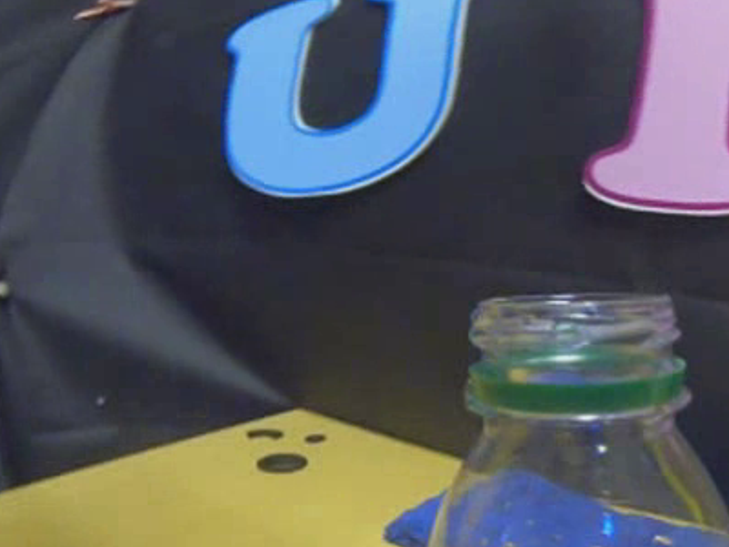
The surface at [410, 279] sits 47.9 centimetres from the camera.
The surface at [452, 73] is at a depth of 41.5 centimetres.
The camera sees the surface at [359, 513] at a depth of 45.0 centimetres.
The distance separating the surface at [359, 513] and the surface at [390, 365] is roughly 15.4 centimetres.
